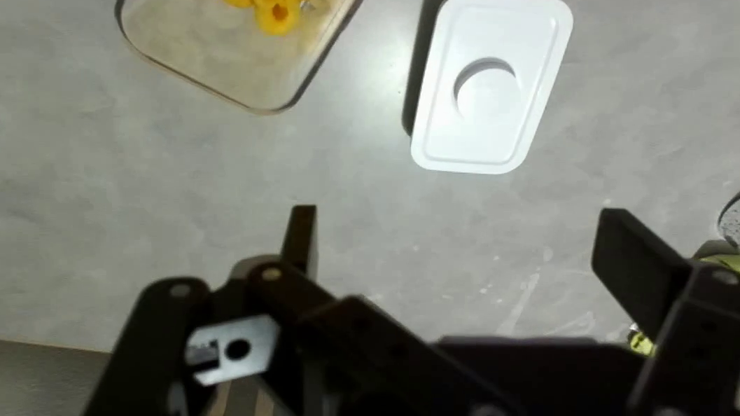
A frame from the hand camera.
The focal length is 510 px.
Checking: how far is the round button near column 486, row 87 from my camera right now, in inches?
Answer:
16.3 in.
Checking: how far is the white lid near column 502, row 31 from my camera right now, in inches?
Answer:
15.7 in.
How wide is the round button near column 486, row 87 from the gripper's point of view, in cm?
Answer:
Maybe 5.0 cm.
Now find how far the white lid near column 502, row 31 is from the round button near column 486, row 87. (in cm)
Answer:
Straight line: 4.5 cm.
